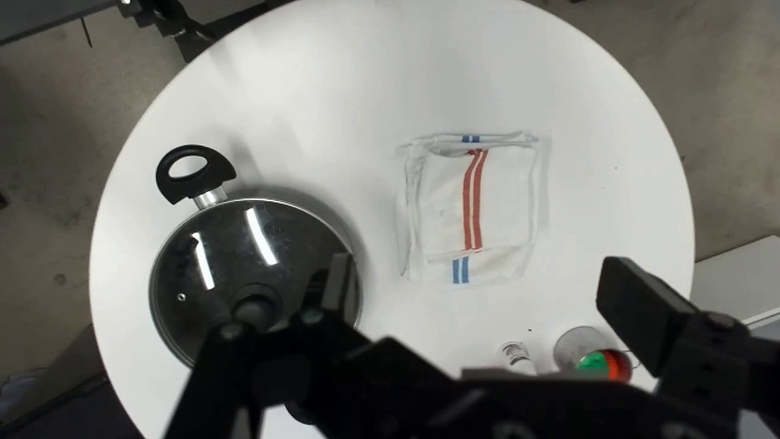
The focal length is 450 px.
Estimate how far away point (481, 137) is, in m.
0.600
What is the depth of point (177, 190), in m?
0.490
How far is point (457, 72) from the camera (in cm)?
58.2
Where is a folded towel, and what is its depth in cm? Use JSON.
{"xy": [499, 200], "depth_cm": 59.5}
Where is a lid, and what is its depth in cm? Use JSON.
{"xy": [231, 262], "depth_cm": 52.3}
